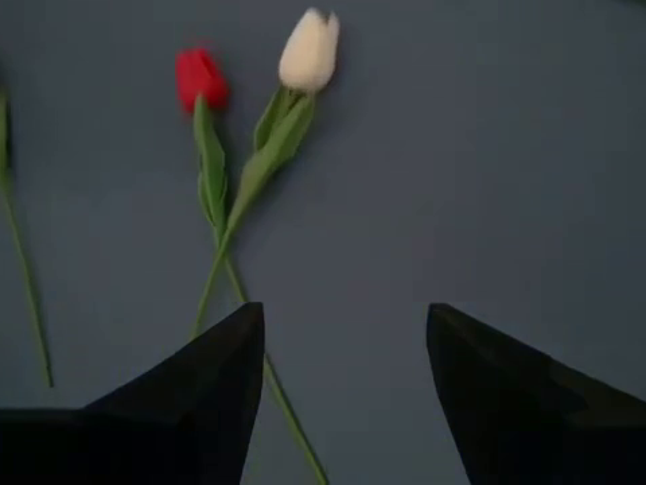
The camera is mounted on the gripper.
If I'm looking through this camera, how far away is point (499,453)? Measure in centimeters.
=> About 7.5 cm from the camera.
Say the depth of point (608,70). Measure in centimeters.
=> Somewhere near 21.9 cm.
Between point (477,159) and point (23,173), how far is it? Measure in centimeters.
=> Estimated: 40.1 cm.
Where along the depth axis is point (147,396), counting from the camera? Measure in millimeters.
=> About 60 mm from the camera.
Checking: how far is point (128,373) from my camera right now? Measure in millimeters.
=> About 353 mm from the camera.
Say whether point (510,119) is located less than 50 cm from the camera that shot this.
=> yes
